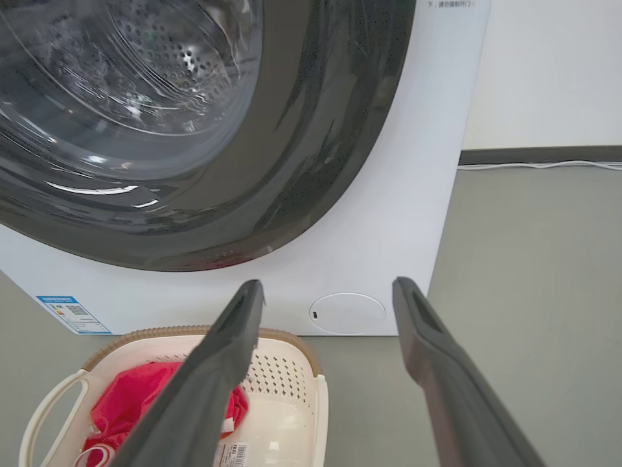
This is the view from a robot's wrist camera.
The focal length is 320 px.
- the surface at [438, 281] distance to camera: 63 cm
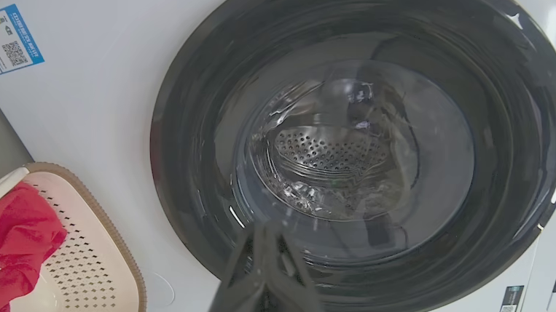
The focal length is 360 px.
- the surface at [126, 211] distance to camera: 59 cm
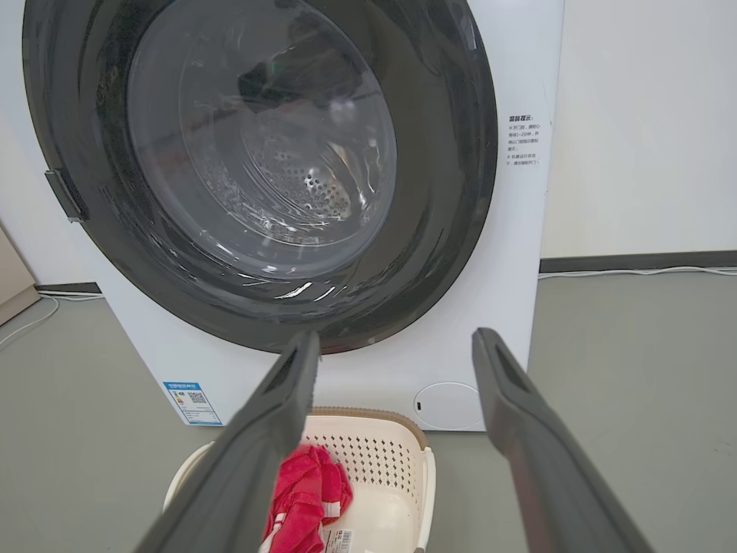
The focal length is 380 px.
- the surface at [225, 223] distance to camera: 53 cm
